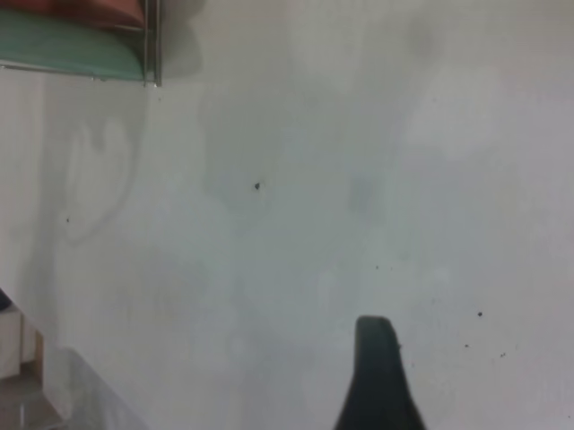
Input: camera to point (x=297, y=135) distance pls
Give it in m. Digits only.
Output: 0.307
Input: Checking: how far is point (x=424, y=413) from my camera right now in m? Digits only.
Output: 0.265
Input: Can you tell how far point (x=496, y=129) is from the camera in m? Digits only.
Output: 0.227
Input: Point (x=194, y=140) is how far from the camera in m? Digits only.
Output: 0.376
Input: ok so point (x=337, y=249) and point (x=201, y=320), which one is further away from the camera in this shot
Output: point (x=201, y=320)
